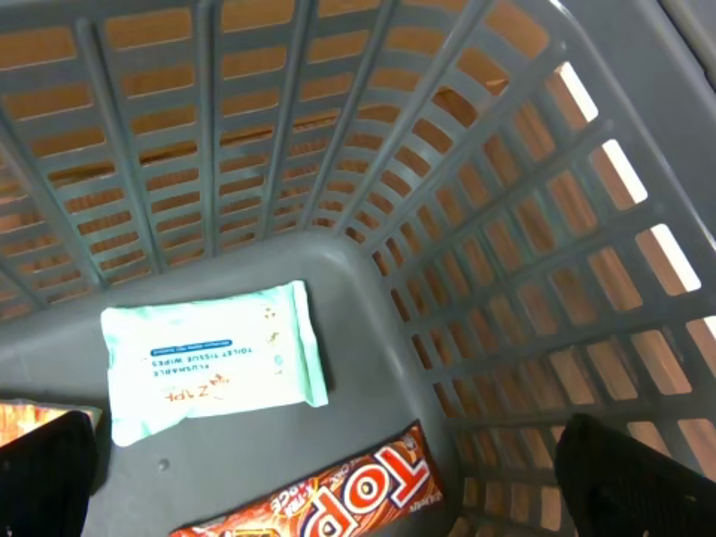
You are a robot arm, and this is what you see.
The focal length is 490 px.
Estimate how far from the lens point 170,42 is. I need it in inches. 6.0 in
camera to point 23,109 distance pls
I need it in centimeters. 14.8 cm
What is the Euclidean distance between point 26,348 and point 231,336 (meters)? 0.126 m
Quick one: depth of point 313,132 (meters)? 0.239 m
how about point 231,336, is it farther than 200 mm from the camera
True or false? True
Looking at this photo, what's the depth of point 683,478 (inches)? 2.8 in
